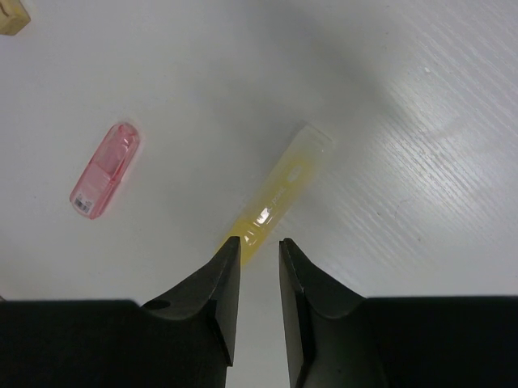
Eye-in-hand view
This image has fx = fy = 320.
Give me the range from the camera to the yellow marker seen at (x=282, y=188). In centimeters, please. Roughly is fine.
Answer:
Approximately 20 centimeters.
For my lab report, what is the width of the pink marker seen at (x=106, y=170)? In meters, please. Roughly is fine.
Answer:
About 0.03 meters, judging by the image.
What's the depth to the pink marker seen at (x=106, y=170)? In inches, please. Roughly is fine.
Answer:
Roughly 9 inches.
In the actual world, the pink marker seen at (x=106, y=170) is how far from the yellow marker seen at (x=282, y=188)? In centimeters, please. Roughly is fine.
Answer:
Around 13 centimeters, point to point.
